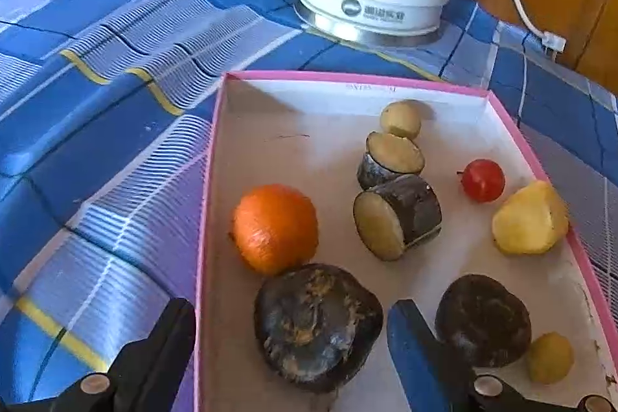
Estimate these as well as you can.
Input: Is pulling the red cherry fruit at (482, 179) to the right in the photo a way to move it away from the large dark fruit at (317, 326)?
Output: yes
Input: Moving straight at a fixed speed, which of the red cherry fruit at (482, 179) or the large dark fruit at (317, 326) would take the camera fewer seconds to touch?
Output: the large dark fruit
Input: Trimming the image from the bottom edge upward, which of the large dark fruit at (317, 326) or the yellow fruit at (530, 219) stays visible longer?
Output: the yellow fruit
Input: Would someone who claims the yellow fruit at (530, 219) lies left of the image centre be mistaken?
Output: yes
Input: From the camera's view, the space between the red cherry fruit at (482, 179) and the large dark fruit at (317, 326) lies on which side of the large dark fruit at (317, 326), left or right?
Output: right
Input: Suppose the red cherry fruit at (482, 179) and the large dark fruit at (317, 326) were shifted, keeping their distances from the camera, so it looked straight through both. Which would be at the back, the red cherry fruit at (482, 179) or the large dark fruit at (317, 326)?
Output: the red cherry fruit
